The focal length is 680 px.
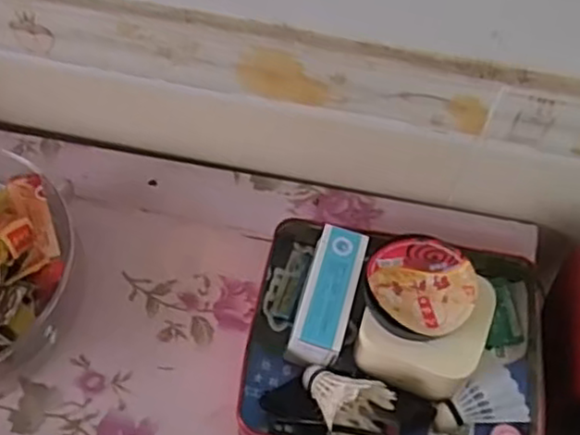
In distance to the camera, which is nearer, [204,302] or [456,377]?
[456,377]

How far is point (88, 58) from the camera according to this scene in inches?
25.67

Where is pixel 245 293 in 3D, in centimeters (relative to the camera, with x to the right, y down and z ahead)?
(-4.5, 7.8, 69.3)

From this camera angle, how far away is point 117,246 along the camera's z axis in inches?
27.72

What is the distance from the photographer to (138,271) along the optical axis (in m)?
0.700

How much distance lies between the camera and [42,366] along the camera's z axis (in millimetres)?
645

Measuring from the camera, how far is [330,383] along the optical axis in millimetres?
601

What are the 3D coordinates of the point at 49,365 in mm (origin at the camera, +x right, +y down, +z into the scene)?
(-231, 142, 646)

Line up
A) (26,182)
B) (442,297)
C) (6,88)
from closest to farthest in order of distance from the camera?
1. (442,297)
2. (26,182)
3. (6,88)

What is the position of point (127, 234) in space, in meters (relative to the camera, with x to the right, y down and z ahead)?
(-0.171, 0.018, 0.711)

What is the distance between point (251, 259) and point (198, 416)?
0.171m

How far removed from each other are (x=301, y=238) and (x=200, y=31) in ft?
0.783

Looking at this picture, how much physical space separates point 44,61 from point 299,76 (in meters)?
0.265

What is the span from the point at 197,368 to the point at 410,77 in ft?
1.090

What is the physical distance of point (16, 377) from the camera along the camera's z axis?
2.096 feet

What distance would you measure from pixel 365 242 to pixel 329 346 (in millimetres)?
110

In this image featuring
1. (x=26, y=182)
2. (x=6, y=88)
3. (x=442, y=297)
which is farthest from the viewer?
(x=6, y=88)

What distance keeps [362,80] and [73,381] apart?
38.7 centimetres

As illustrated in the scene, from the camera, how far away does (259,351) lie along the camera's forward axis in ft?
2.162

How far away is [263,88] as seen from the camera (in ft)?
2.114

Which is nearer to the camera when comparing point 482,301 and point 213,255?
point 482,301

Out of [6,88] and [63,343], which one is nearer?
[63,343]

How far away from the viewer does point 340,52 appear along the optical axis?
589mm
